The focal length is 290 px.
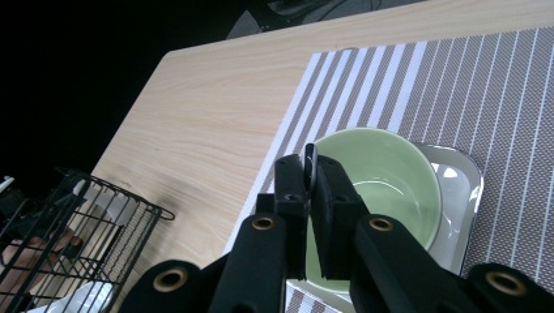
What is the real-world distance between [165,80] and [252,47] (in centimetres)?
26.8

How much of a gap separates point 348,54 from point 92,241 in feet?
1.760

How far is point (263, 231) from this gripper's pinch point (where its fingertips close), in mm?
49

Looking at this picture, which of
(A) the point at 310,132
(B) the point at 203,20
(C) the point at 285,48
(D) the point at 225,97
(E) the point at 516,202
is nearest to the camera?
(E) the point at 516,202

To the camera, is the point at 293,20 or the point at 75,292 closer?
the point at 75,292

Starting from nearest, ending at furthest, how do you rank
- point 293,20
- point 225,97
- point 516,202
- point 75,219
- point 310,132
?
1. point 516,202
2. point 310,132
3. point 225,97
4. point 75,219
5. point 293,20

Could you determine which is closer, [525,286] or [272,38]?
[525,286]

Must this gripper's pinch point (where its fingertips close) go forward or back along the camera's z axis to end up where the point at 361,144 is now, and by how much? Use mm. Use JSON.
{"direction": "forward", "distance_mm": 116}

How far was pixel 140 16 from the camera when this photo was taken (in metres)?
1.323

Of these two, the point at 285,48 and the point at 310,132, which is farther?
the point at 285,48

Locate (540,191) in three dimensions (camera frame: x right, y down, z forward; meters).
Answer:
(0.186, 0.025, 0.200)

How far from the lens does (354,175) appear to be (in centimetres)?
25.1

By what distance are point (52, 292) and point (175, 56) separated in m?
0.548

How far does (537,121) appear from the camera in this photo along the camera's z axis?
219 millimetres

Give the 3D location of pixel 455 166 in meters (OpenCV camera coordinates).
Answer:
(0.146, 0.008, 0.231)

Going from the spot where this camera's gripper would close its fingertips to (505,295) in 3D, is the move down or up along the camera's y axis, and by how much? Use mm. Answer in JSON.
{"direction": "down", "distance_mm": 18}

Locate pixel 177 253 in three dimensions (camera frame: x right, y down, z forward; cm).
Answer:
(-13.2, 12.9, 37.5)

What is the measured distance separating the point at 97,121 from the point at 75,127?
84 millimetres

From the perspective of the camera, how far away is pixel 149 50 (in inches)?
53.26

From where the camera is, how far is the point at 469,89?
0.852ft

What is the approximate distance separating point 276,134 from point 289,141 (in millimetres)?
26

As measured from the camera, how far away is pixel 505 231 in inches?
7.88

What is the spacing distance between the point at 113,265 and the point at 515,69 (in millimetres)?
549

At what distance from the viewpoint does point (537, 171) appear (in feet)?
0.673

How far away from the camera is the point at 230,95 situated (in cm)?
47.8

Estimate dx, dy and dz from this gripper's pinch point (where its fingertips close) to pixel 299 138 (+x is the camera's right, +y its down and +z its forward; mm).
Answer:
(19, -28, 235)

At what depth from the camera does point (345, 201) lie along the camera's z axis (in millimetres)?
75
